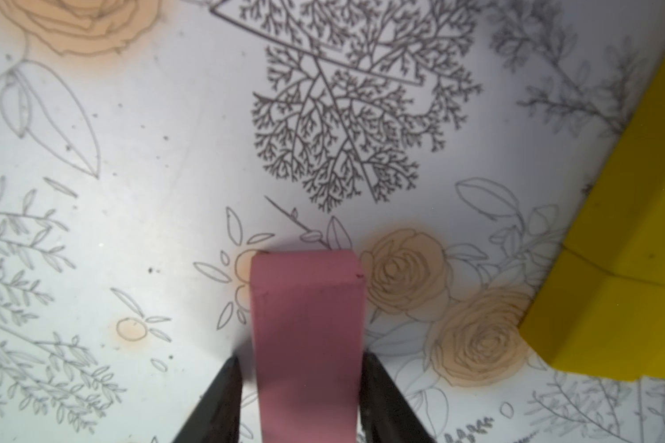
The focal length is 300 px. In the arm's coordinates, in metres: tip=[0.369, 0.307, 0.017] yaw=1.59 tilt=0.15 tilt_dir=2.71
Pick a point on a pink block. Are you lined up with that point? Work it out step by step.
Pink block: at (307, 287)
Where the gripper would land: (300, 372)
Gap right in the image ≈ 0.001 m
Gap up in the image ≈ 0.037 m
Image right, in the arm's axes = (cos(yaw), sin(yaw)) = (cos(1.59), sin(1.59)) = (-0.019, 1.000)
Image up, in the arm's axes = (-sin(yaw), cos(yaw)) = (-1.000, -0.019)
Move = gap right · image right + gap up · image up = 0.001 · (-0.019, 1.000) + 0.037 · (-1.000, -0.019) = (-0.037, 0.000) m
Target = tip + move = (0.369, 0.307) + (-0.037, 0.000) = (0.332, 0.307) m
Length of the move = √((-0.037)² + 0.000²) = 0.037 m
Lined up (within 0.02 m)? 0.037 ≥ 0.02, so no
